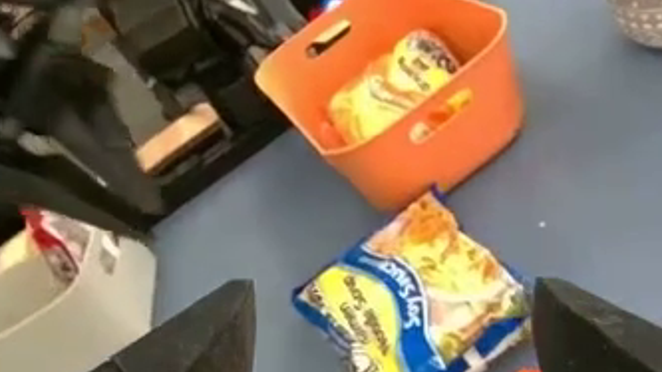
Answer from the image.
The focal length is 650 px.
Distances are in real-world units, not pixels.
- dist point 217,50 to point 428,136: 10.1 in
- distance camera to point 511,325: 11.9 in
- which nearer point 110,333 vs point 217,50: point 110,333
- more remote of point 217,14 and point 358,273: point 217,14
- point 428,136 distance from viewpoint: 15.2 in
